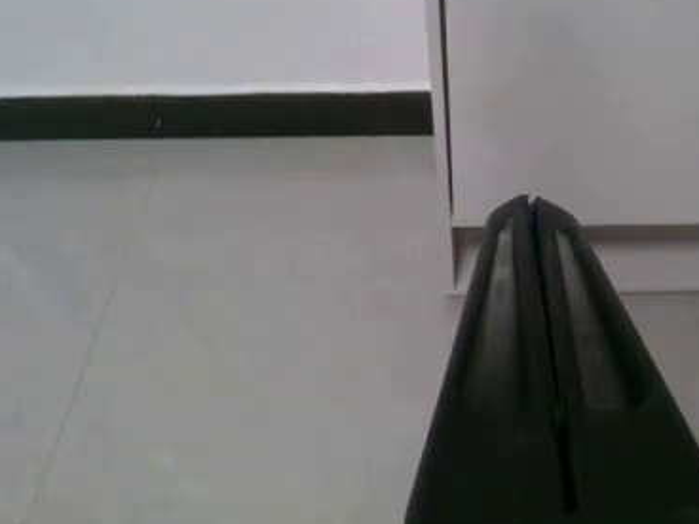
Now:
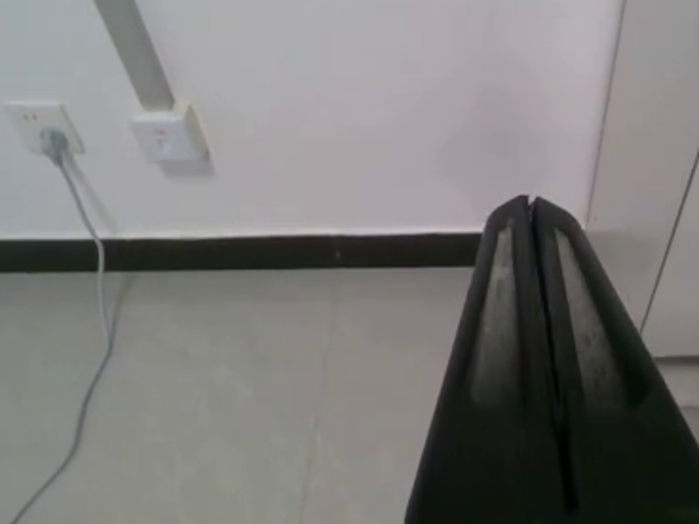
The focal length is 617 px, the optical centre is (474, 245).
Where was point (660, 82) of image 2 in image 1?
out of view
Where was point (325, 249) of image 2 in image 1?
[133, 112]
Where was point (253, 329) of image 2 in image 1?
[44, 204]
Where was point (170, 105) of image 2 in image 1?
out of view
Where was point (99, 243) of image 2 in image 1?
out of view
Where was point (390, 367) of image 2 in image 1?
[196, 246]
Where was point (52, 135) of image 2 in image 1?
out of view
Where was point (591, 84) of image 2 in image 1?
out of view
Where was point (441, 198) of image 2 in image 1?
[256, 45]
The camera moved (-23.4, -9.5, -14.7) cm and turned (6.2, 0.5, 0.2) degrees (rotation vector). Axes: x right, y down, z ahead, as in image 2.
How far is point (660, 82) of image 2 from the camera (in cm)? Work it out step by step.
In image 1: out of view, so can't triangulate
Depth by eye ≈ 62.2 cm
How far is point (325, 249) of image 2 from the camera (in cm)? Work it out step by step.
In image 1: (133, 112)
Lens distortion: small
Corrected for the turn = (133, 112) rotated by (-6.2, -0.5, -0.2) degrees = (132, 181)
Disparity in x = 132 - 325 = -193 px
Pixels from centre = 132 - 474 = -342 px
Depth = (focal length × move right - pixels from centre × move ahead) / disparity = (617 × (-23.4) - (-342) × (-14.7)) / (-193) = (-14437.8 - 5027.4) / (-193) = -19465.2 / (-193) = 100.9 cm
